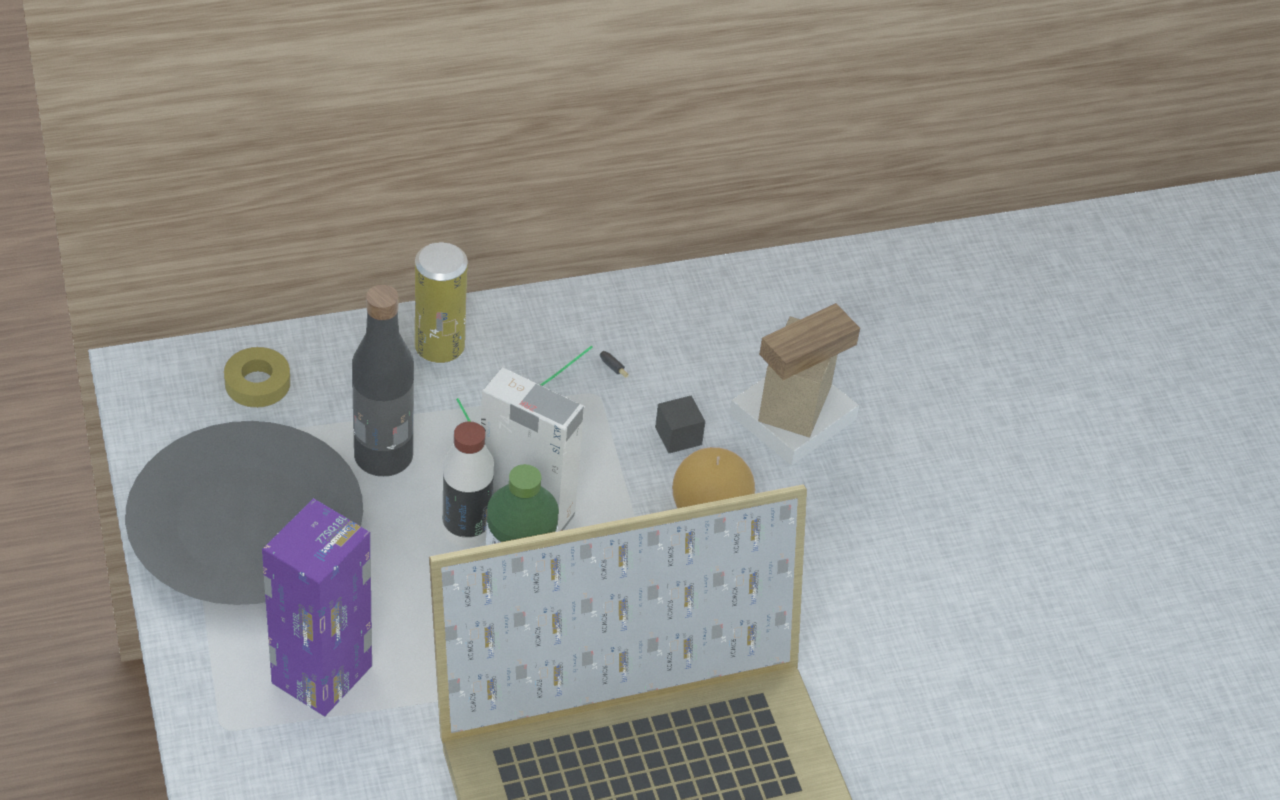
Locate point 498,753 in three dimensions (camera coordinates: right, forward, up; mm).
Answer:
(-129, 2219, -323)

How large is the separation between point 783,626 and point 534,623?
0.249 metres

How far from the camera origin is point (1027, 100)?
294.8 centimetres

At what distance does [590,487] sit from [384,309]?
30.9 cm

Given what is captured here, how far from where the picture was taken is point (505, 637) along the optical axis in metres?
2.176

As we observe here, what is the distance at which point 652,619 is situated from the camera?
221.8 cm

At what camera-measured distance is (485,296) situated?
2616mm

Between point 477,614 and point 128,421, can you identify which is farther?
point 128,421

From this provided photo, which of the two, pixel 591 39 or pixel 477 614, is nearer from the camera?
pixel 477 614

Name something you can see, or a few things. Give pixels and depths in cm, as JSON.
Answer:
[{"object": "laptop", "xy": [633, 660], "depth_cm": 223.9}, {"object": "plug", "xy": [613, 363], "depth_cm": 255.0}]

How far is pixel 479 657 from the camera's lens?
2.180 metres

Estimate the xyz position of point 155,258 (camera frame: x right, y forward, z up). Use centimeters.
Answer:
(-54.8, 274.5, 16.0)

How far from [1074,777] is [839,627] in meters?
0.266

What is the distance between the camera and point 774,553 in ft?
7.278

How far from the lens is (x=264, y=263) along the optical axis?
2.798 meters

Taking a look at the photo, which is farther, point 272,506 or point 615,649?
point 272,506

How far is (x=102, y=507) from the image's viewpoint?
9.969 feet

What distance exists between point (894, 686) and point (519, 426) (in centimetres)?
43.5
